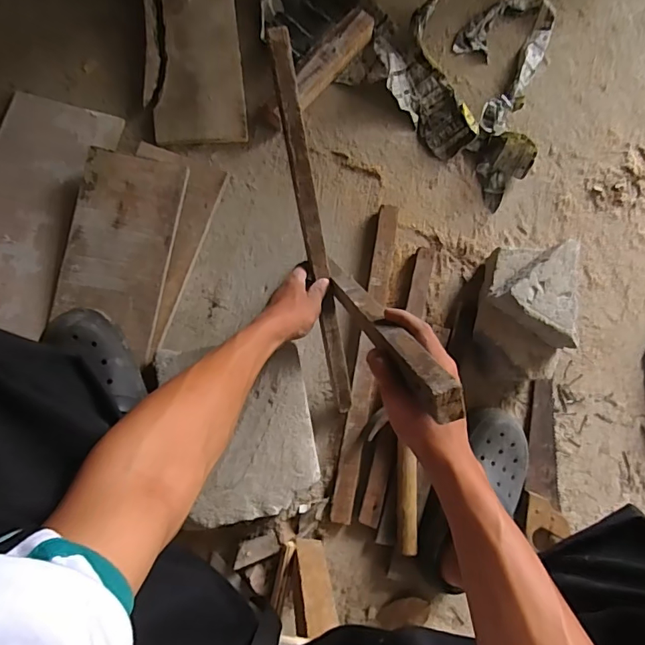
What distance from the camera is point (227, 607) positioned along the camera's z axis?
38.0 cm

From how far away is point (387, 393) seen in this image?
39.0 centimetres

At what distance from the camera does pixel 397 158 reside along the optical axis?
775mm

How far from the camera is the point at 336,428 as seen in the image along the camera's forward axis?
696mm

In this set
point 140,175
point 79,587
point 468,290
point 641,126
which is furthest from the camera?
point 641,126

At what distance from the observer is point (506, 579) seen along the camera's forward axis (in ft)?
0.978

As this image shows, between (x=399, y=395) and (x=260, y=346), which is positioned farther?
(x=260, y=346)

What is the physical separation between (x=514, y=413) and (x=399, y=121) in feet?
1.743

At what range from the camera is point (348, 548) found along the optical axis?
68.6 centimetres

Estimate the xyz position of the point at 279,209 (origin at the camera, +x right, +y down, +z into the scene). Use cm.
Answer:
(-7.2, -18.9, 74.8)

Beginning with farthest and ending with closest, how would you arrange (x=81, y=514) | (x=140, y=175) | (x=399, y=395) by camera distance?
(x=140, y=175) → (x=399, y=395) → (x=81, y=514)

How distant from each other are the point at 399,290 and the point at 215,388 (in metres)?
0.436

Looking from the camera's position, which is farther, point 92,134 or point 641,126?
point 641,126

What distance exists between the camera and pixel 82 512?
24.6 cm

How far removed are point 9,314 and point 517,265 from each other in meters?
0.762

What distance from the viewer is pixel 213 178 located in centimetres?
71.1

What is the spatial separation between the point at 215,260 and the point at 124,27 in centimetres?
42.4

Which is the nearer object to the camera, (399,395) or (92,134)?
(399,395)

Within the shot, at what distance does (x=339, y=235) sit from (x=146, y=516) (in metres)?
0.567

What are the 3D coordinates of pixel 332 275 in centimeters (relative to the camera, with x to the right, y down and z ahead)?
(1.3, -6.3, 60.3)

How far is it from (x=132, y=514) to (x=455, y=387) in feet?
0.749

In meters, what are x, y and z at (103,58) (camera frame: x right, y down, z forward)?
(-0.367, -0.442, 0.753)

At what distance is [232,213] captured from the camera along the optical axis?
73.9 centimetres
